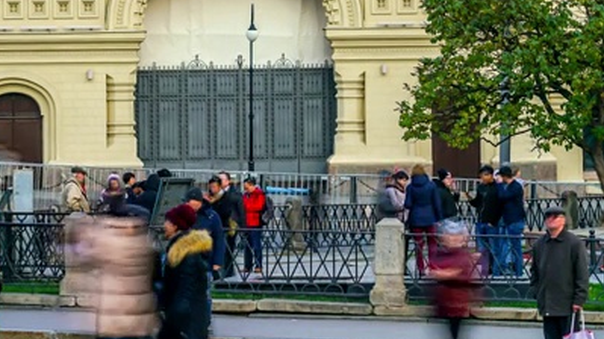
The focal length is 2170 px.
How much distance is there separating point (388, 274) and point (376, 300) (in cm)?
32

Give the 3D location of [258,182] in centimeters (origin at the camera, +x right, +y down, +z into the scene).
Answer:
(-83, 24, 4100)

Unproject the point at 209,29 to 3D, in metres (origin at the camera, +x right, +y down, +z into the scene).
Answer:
(-2.17, -3.29, 51.03)

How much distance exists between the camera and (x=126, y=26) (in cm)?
4978

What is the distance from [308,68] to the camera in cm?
5110

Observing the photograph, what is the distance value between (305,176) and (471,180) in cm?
352

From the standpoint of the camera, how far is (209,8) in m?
51.2

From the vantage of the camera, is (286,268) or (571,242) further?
(286,268)

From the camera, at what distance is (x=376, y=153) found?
49.8m

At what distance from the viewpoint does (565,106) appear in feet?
122

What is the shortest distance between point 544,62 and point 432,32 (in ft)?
10.4

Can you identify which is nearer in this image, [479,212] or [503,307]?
[503,307]

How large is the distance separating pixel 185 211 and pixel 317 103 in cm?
3545

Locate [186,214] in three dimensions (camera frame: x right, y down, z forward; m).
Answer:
(-0.83, 0.32, 15.60)

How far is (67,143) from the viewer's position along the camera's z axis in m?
49.5

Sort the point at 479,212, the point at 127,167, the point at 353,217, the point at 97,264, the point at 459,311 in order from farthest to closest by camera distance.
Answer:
the point at 127,167
the point at 353,217
the point at 479,212
the point at 459,311
the point at 97,264

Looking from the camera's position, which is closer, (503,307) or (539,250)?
(539,250)

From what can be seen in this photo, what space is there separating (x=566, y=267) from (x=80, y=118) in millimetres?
32529

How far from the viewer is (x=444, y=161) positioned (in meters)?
49.9

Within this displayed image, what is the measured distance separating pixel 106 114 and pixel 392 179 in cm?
1862

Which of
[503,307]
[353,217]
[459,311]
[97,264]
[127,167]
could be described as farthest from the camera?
[127,167]

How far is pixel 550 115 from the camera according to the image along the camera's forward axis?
3711cm

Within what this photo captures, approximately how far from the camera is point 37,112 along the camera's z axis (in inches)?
1971
